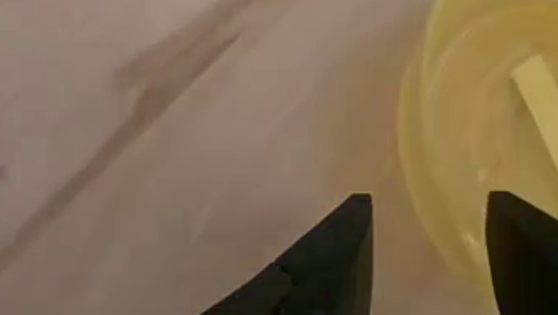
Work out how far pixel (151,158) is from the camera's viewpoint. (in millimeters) 134 millimeters
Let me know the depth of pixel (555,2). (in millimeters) 148 millimeters
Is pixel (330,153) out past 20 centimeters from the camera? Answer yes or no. no
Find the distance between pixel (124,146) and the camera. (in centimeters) 13.3 centimeters
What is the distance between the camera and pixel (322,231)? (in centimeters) 8.7 centimeters
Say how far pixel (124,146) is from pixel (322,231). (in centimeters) 6.4 centimeters
